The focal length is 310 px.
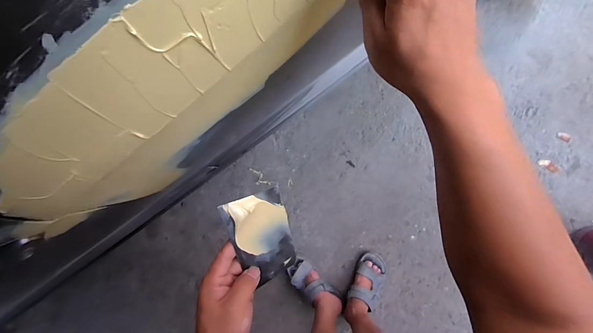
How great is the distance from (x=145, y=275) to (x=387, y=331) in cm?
99.6

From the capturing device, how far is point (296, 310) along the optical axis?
3.851 ft

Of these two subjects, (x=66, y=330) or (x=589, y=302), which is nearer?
(x=589, y=302)

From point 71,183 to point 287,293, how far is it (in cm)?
98.8

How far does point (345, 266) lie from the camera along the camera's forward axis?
1100 mm

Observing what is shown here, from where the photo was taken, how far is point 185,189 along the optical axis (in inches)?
33.54

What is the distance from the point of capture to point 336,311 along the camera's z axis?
1.038 meters

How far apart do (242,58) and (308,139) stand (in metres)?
0.856

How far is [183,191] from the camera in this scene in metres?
0.860

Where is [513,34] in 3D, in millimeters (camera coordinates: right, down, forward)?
(713, -433, 1005)

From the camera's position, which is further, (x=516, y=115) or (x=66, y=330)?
(x=66, y=330)

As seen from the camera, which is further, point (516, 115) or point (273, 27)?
point (516, 115)

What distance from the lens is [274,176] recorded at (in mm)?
1153

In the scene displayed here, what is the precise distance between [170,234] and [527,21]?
1.503 m

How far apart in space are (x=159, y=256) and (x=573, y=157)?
1.547 m

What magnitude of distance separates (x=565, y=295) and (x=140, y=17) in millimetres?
362

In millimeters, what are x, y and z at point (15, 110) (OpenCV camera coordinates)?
(-215, -43, 234)

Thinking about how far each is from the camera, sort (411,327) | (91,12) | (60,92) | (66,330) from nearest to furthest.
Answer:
1. (91,12)
2. (60,92)
3. (411,327)
4. (66,330)

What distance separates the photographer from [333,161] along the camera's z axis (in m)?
1.097

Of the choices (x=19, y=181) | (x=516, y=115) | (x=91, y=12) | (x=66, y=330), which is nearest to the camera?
(x=91, y=12)

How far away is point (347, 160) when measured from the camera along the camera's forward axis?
42.87 inches

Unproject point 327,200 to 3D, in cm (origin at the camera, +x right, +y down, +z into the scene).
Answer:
(11.3, 12.5, 112.4)

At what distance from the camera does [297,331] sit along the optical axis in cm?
119.3
